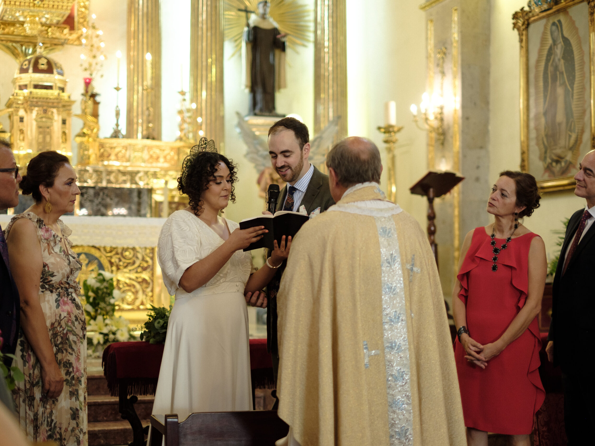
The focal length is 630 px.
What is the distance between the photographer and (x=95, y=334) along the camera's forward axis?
4.88 meters

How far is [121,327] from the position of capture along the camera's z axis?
4.96 meters

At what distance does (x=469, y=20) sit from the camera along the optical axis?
26.0 ft

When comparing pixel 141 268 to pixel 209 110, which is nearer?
pixel 141 268

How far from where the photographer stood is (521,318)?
301cm

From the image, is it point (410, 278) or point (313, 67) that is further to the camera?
point (313, 67)

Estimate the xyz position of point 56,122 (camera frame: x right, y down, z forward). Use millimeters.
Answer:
(-2874, -1201, 7461)

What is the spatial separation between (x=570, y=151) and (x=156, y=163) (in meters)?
4.80

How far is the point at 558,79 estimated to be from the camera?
6632 millimetres

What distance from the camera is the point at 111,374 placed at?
348 centimetres

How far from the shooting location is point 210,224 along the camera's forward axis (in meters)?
2.78

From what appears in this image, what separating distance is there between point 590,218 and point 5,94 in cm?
819

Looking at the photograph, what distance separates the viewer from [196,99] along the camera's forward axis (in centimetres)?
914

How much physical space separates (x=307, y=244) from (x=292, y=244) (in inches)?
2.8

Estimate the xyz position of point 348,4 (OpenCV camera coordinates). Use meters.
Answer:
(0.89, -3.81, 11.04)

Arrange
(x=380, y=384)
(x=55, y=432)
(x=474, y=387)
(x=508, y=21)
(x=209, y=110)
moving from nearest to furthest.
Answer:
(x=380, y=384), (x=55, y=432), (x=474, y=387), (x=508, y=21), (x=209, y=110)

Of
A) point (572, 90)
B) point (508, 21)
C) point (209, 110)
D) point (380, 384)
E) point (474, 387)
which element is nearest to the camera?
point (380, 384)

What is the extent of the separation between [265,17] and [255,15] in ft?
1.71

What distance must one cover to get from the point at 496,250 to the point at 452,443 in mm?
1199

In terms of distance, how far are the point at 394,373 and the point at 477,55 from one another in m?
6.65

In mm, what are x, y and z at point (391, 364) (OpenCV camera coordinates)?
(315, 477, 2134)

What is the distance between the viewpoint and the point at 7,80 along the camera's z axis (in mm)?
8932

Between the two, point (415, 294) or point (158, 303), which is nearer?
point (415, 294)
